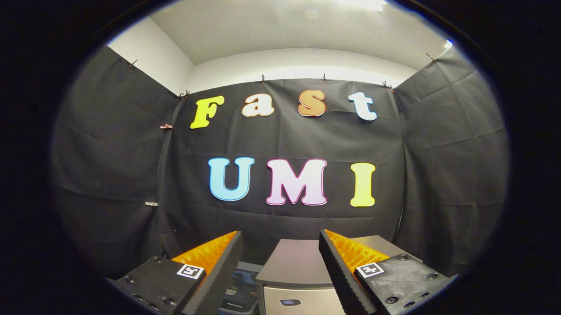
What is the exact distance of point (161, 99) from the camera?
1.05m

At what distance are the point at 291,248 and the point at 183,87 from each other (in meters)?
2.09

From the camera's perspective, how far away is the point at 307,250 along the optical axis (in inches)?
16.03

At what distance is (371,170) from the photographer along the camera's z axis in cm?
85.7

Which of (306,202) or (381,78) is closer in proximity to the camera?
(306,202)

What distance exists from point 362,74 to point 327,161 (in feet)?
3.59

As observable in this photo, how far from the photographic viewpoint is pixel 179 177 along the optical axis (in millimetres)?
1015

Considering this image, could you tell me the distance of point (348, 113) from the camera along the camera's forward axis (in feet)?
3.22

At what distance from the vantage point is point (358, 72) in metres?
1.17

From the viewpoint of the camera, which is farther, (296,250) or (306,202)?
(306,202)

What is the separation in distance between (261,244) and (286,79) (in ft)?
4.48

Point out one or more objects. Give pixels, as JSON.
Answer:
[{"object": "bin-like container", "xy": [237, 297]}]

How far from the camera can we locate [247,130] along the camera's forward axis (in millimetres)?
1040

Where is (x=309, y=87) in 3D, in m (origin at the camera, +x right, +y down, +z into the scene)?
(0.213, -0.617, 1.082)

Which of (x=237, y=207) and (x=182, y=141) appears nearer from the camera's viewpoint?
(x=237, y=207)

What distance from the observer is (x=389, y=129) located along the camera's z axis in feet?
2.98

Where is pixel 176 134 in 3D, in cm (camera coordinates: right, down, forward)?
(-87.8, -24.2, 113.3)

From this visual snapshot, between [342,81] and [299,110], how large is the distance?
50.5cm
